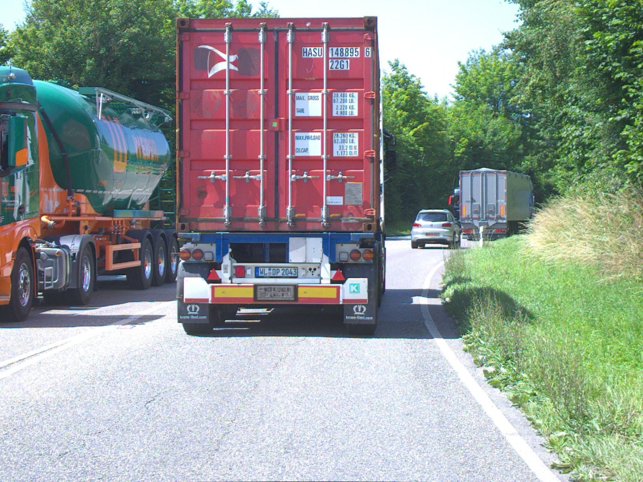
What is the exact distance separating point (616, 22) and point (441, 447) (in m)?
15.9

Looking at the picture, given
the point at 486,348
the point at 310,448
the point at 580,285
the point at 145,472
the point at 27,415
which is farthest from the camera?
the point at 580,285

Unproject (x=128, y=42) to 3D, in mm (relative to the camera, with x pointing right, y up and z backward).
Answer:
(-6970, 7128, -49581)

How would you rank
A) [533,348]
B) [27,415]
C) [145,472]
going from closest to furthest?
[145,472], [27,415], [533,348]

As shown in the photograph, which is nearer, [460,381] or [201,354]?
[460,381]

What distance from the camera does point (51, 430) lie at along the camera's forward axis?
31.0 feet

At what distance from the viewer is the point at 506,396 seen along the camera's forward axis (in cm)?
1140

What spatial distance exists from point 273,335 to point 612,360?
4.79 meters

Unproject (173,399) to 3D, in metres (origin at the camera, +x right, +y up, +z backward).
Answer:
(-1.19, -1.26, -11.01)

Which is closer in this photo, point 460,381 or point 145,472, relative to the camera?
point 145,472

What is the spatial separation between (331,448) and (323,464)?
0.57 meters

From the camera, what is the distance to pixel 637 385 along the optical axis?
10.8 m

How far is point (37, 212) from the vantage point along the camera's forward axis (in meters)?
19.4

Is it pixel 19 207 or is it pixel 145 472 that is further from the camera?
pixel 19 207

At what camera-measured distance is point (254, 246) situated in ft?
56.1

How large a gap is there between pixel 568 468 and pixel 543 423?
1.67 meters

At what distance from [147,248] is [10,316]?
7.95 m

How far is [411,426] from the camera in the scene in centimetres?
970

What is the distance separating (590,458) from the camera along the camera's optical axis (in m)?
7.99

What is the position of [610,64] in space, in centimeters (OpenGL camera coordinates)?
(506, 307, -2419)

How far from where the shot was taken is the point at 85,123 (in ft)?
78.3

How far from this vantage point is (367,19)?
15.9m

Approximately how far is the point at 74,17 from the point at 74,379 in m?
40.4
